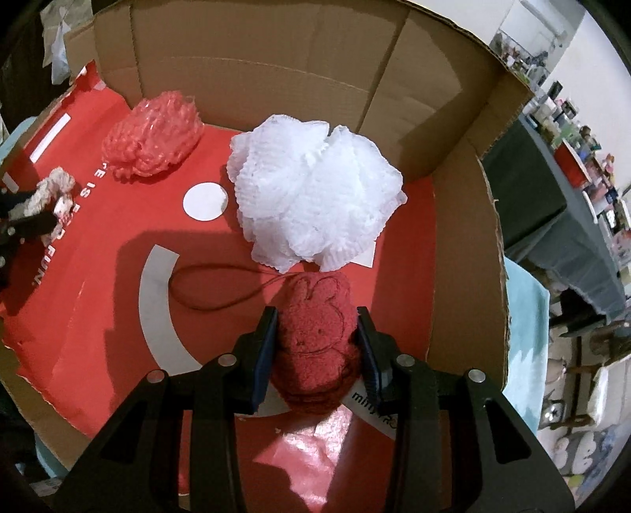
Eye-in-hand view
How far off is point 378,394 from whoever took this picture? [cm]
6.6 centimetres.

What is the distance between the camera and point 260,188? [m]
0.105 metres.

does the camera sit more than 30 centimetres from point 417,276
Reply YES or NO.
NO

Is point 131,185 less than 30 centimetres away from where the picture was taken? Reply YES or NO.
YES

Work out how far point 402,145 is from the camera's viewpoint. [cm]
Somewhere near 15.7 centimetres.

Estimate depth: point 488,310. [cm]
It's 7.9 centimetres away.

